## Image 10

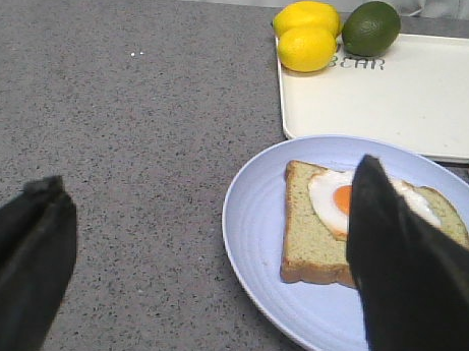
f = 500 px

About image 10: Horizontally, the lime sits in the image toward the right.
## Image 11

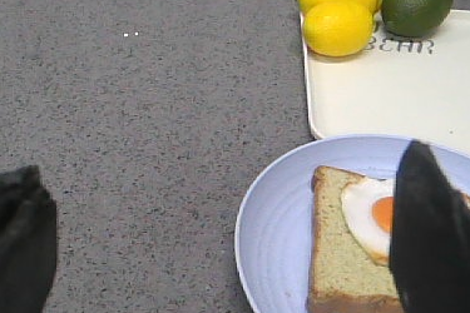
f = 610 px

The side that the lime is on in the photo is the right.
